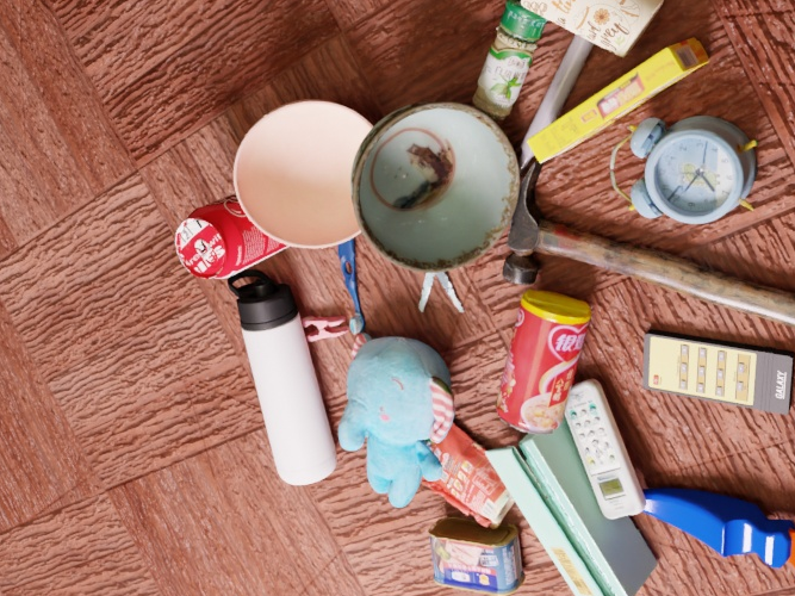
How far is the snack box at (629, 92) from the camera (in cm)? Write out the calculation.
Edge pixels: (532, 154), (703, 46)
Actual size across the view ≈ 17.2 cm
Size in the image = √((703 − 532)² + (154 − 46)²) = 202 px
Focal length ≈ 1090 px
Distance = focal length × actual size / size in the image = 1090 × 17.2 / 202 = 92.8 cm
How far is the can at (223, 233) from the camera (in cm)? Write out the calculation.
Edge pixels: (174, 233), (285, 248)
Actual size across the view ≈ 11.5 cm
Size in the image = √((285 − 174)² + (248 − 233)²) = 112 px
Distance = focal length × actual size / size in the image = 1090 × 11.5 / 112 = 111.9 cm
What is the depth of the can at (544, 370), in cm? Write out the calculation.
Edge pixels: (559, 293), (524, 432)
Actual size across the view ≈ 13.6 cm
Size in the image = √((559 − 524)² + (432 − 293)²) = 143 px
Distance = focal length × actual size / size in the image = 1090 × 13.6 / 143 = 103.7 cm
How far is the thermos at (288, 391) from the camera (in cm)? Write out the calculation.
Edge pixels: (254, 270), (311, 485)
Actual size across the view ≈ 24.6 cm
Size in the image = √((311 − 254)² + (485 − 270)²) = 222 px
Distance = focal length × actual size / size in the image = 1090 × 24.6 / 222 = 120.8 cm
